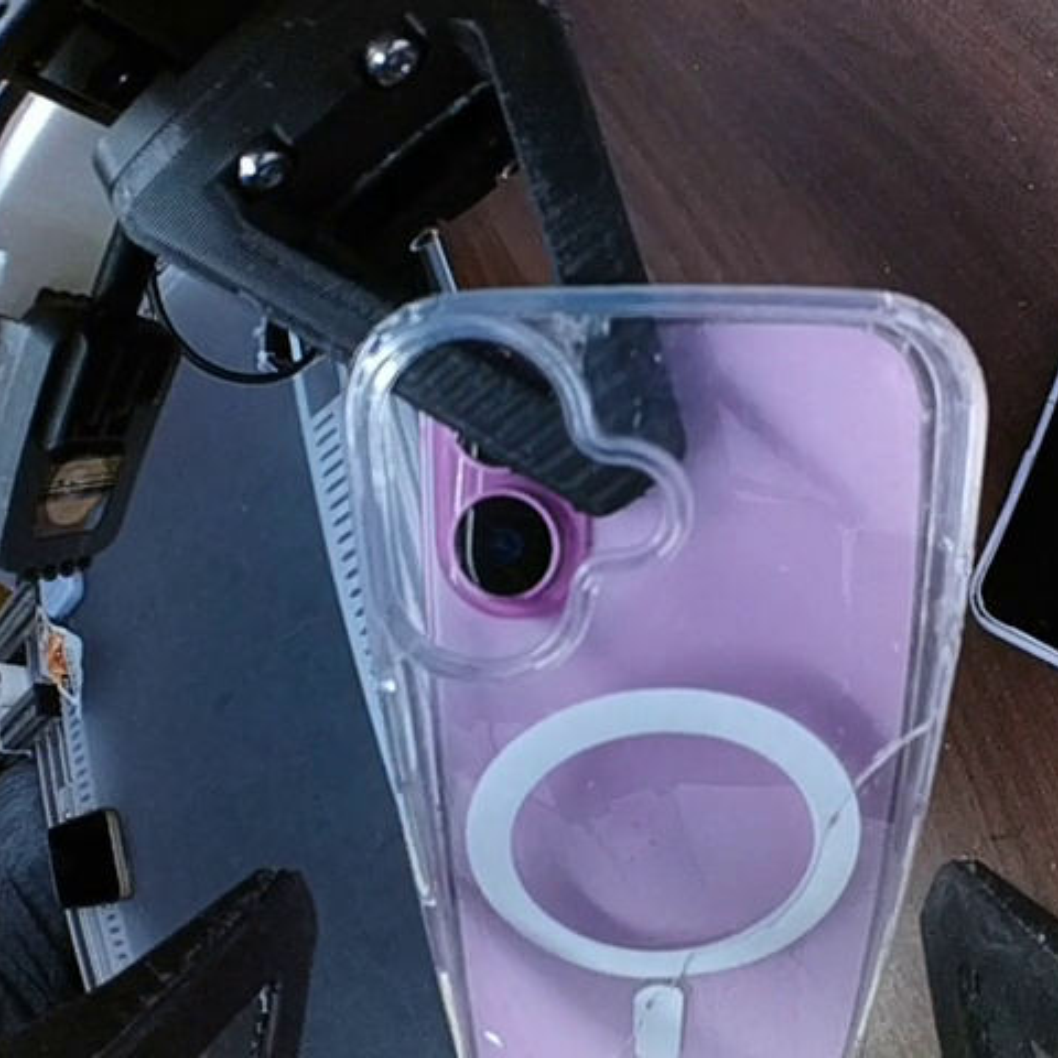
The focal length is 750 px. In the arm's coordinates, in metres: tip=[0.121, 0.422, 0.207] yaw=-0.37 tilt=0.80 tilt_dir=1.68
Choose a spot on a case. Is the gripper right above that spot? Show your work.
Case: pixel (666, 750)
Where the gripper would land: (657, 903)
Gap right in the picture ~ 0.007 m
Gap up in the picture ~ 0.024 m
Picture right, in the arm's axes = (cos(yaw), sin(yaw)) = (cos(-0.37), sin(-0.37)) = (0.932, -0.362)
Picture up, in the arm's axes = (-sin(yaw), cos(yaw)) = (0.362, 0.932)
Move = gap right * picture right + gap up * picture up = 0.007 * (0.932, -0.362) + 0.024 * (0.362, 0.932) = (0.015, 0.020) m
Target = tip + move = (0.121, 0.422) + (0.015, 0.020) = (0.136, 0.442) m
Length of the move = sqrt(0.015**2 + 0.020**2) = 0.025 m
Lined up (within 0.02 m)? 0.025 >= 0.02, so no
